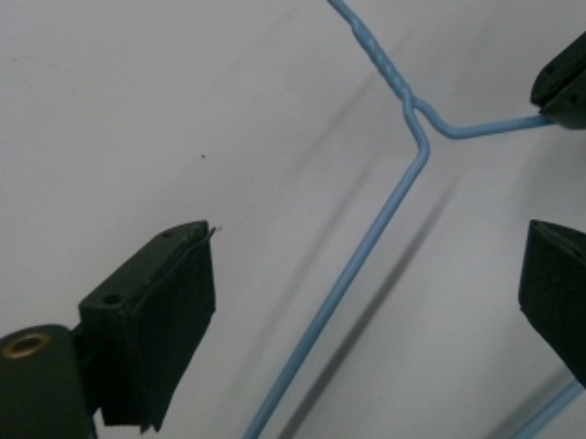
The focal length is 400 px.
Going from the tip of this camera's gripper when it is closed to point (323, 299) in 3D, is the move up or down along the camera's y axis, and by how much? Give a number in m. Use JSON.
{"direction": "down", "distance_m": 0.026}

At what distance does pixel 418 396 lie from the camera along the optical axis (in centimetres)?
14.4

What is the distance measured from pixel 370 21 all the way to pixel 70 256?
0.214m

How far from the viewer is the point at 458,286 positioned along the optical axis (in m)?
0.160

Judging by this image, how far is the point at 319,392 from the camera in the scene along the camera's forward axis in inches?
5.92

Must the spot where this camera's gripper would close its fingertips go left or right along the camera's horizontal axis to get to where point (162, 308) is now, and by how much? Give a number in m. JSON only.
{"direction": "left", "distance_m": 0.043}

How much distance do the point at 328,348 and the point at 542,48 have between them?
0.671 ft

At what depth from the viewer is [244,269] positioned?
17.9 centimetres

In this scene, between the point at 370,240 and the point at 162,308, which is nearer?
the point at 162,308

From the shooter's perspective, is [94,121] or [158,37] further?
[158,37]

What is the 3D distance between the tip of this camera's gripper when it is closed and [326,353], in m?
0.064

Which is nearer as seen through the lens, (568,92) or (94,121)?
(568,92)

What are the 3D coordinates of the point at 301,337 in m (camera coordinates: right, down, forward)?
(0.004, 0.048, 0.161)

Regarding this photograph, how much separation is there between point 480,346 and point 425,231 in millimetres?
53

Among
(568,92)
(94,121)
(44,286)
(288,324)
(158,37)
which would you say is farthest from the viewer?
(158,37)

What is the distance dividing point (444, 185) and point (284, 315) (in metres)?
0.095

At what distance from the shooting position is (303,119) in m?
0.214

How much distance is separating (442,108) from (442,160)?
33 millimetres

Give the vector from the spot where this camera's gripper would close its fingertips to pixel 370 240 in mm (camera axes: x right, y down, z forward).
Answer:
(16, 2, 64)

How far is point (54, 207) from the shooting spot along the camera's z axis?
210 millimetres

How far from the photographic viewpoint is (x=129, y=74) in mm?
250

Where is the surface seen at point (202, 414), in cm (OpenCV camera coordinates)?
(-3.4, 7.4, 15.4)

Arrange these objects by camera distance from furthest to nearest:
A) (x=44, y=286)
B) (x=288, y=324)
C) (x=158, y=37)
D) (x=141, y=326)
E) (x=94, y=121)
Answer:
(x=158, y=37)
(x=94, y=121)
(x=44, y=286)
(x=288, y=324)
(x=141, y=326)

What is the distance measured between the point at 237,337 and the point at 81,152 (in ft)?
0.453

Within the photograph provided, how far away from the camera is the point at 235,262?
0.594 ft

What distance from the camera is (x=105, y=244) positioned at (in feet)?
0.641

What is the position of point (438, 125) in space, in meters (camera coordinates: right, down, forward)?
(0.075, -0.049, 0.199)
